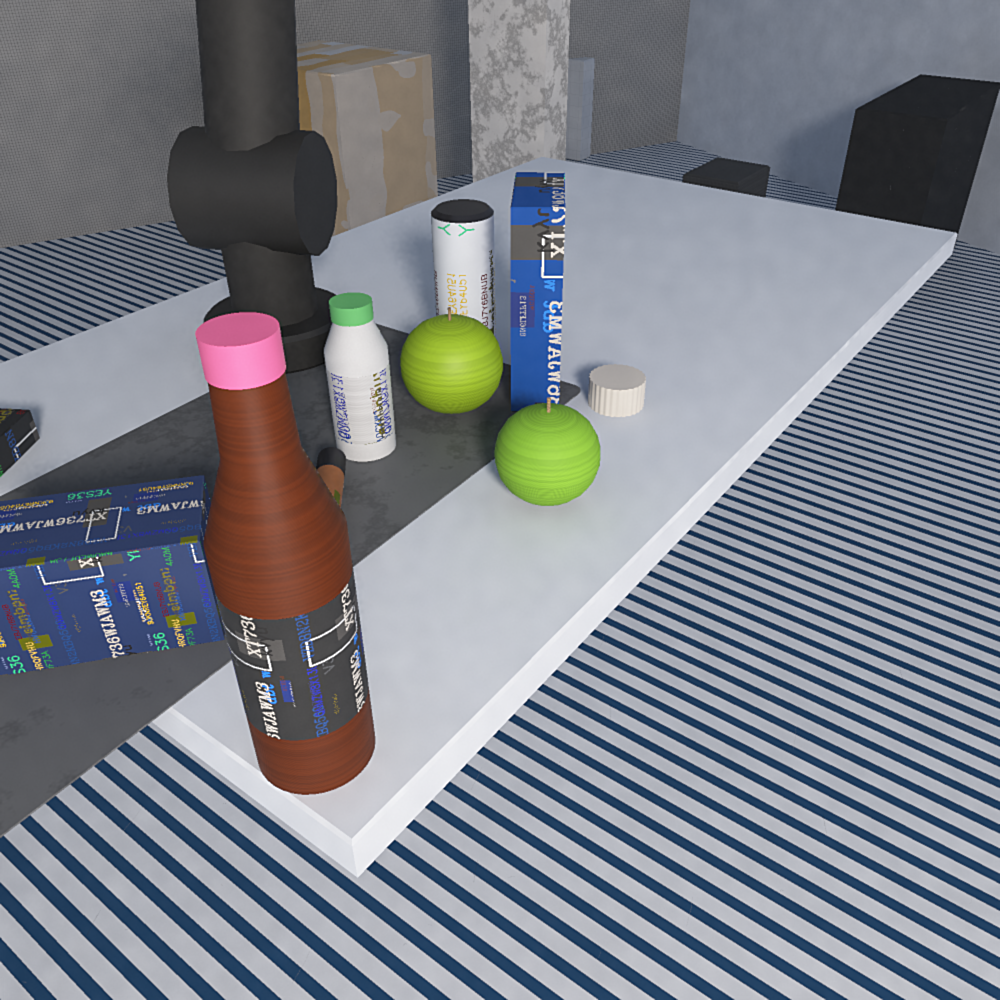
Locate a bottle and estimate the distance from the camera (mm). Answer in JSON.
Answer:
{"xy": [359, 380], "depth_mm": 644}

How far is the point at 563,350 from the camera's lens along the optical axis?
2.749ft

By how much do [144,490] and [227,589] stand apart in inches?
7.27

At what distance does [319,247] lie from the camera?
30.60 inches

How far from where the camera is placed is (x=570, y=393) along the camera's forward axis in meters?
0.767

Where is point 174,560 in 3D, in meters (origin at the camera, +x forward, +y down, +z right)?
(0.487, 0.033, -0.175)

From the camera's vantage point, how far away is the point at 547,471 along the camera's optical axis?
0.593 m

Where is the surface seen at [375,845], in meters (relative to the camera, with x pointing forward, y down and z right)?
(0.436, 0.167, -0.060)

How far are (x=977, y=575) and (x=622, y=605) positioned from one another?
2.001ft

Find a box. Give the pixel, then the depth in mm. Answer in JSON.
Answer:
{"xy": [536, 286], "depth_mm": 679}

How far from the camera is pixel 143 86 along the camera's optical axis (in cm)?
284.9

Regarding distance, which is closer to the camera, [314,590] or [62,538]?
[314,590]

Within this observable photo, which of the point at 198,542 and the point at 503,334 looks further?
the point at 503,334

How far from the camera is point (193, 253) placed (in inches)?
111.44

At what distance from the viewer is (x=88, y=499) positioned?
51.6cm

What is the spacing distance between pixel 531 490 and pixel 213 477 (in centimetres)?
24.1

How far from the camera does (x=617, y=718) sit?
1276 mm

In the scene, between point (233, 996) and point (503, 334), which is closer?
point (503, 334)

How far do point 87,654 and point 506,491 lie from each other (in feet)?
0.956
